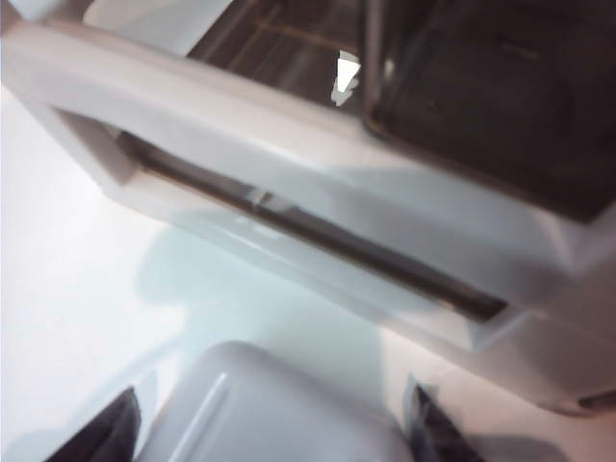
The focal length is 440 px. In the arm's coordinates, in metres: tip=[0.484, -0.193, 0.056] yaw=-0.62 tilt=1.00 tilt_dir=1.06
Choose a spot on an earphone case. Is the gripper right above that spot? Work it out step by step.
Earphone case: at (279, 409)
Where the gripper would land: (286, 414)
Gap right in the picture: about -0.002 m
Gap up in the picture: about 0.001 m
Picture right, in the arm's axes = (cos(yaw), sin(yaw)) = (cos(-0.62), sin(-0.62)) = (0.814, -0.581)
Picture up, in the arm's axes = (-sin(yaw), cos(yaw)) = (0.581, 0.814)
Move = gap right * picture right + gap up * picture up = -0.002 * (0.814, -0.581) + 0.001 * (0.581, 0.814) = (-0.001, 0.002) m
New position = tip + move = (0.484, -0.193) + (-0.001, 0.002) = (0.483, -0.191) m
Length of the move = sqrt((-0.001)^2 + 0.002^2) = 0.002 m
Lined up (within 0.02 m)? 0.002 < 0.02, so yes
